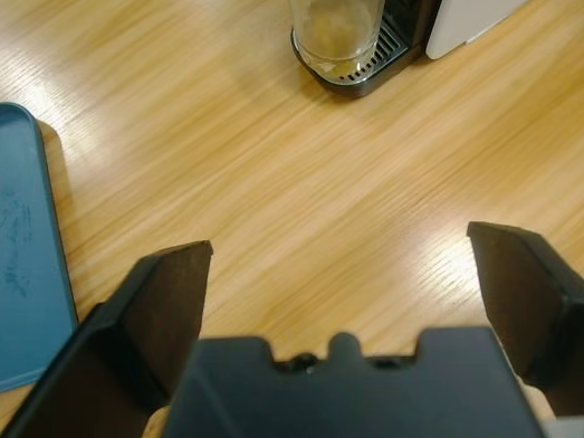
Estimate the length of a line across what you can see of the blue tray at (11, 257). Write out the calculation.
Real size: about 22.9 cm
Edges: (24, 108), (24, 384)
Size in pixels = 384 - 108 = 276 px
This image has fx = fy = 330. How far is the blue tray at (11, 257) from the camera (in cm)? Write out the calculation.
Depth = focal length * real size / size in pixels = 330 * 22.9 / 276 = 27.4 cm
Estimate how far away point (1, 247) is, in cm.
26.6
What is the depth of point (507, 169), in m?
0.284
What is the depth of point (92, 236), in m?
0.270
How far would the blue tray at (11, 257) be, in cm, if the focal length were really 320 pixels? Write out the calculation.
Depth = focal length * real size / size in pixels = 320 * 22.9 / 276 = 26.6 cm
